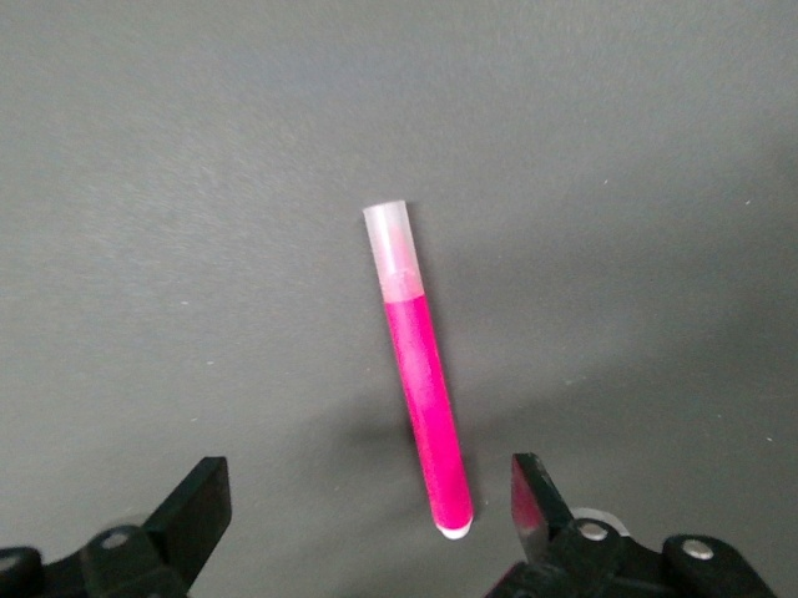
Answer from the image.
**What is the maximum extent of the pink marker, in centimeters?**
about 13.5 cm

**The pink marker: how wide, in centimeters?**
about 1.6 cm

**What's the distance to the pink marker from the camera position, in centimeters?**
about 18.2 cm

